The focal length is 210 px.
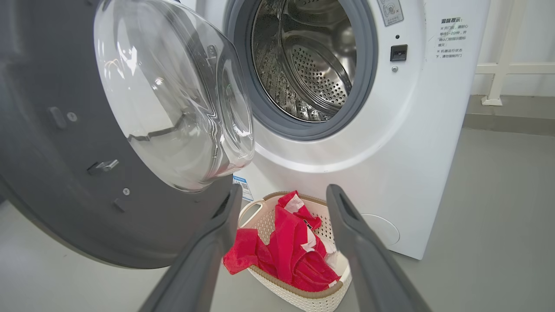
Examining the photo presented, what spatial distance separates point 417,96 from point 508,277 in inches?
19.22

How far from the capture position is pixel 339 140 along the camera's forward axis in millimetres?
463

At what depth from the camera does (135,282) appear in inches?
26.02

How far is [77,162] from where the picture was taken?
17.3 cm

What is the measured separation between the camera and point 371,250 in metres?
0.071

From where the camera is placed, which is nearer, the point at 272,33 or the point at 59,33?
the point at 59,33

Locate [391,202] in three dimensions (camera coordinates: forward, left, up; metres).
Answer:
(0.454, -0.247, -0.061)

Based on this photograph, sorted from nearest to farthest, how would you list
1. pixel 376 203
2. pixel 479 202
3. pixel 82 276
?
pixel 376 203
pixel 479 202
pixel 82 276

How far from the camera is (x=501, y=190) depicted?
25.53 inches

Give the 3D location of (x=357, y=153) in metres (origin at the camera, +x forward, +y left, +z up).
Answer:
(0.452, -0.172, 0.043)

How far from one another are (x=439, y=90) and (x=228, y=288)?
0.633 metres

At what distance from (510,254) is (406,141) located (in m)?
0.448

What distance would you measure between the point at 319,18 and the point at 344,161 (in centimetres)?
50.7

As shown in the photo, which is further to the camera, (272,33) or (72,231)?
(272,33)

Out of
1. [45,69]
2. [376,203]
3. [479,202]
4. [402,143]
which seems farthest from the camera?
[479,202]

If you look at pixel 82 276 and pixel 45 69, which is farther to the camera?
pixel 82 276

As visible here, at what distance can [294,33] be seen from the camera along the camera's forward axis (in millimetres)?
748

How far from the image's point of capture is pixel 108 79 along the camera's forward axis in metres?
0.205

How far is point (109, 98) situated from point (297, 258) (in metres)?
0.449

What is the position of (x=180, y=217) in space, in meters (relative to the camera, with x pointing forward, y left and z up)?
(0.286, 0.129, -0.059)

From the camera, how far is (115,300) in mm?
624

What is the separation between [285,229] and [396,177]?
27.8 cm

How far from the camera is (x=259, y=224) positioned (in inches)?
23.91
